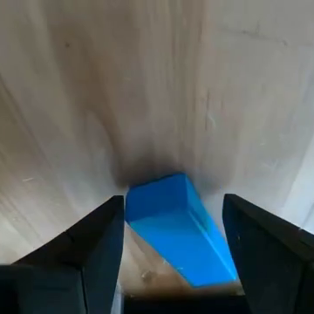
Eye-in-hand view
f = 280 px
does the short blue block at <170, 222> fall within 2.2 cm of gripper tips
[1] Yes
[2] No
1
